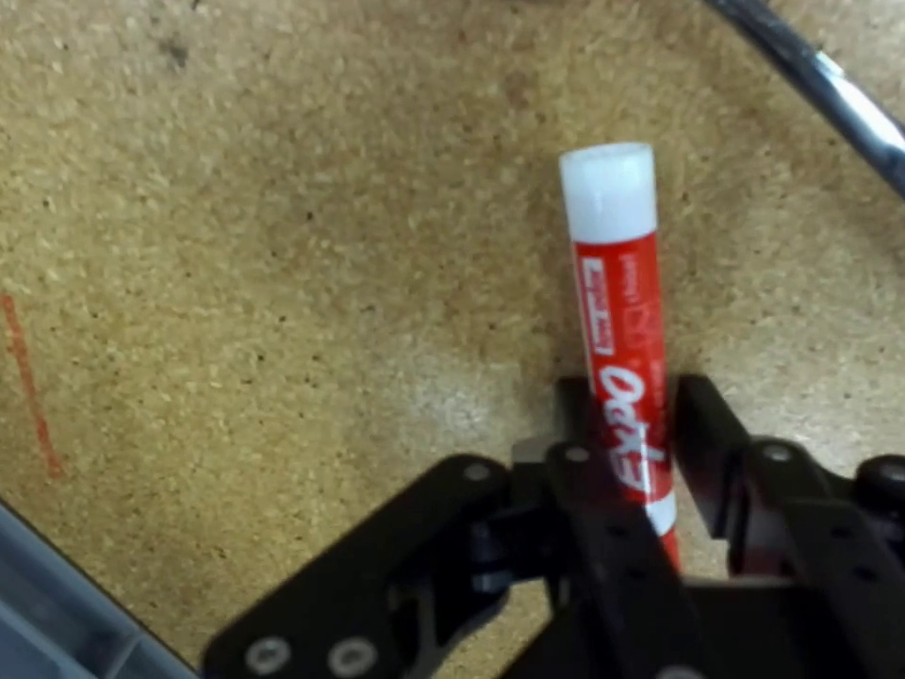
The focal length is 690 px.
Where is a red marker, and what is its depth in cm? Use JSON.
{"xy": [617, 311], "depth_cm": 14.3}
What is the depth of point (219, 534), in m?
0.190
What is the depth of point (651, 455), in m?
0.159
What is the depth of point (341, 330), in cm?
16.6
